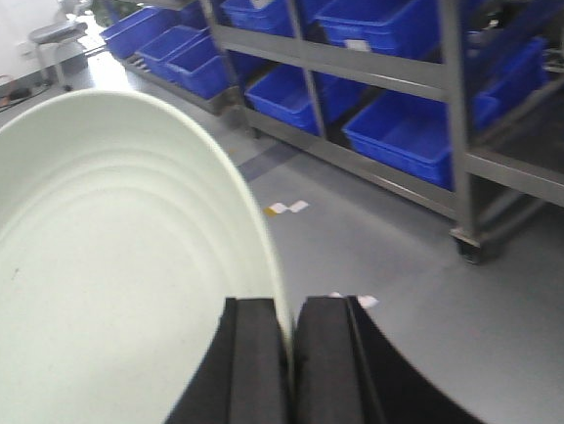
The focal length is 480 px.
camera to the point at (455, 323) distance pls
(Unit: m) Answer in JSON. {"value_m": 1.28}
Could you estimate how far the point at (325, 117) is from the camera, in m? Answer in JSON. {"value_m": 1.82}
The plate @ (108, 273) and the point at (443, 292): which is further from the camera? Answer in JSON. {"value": "point at (443, 292)"}
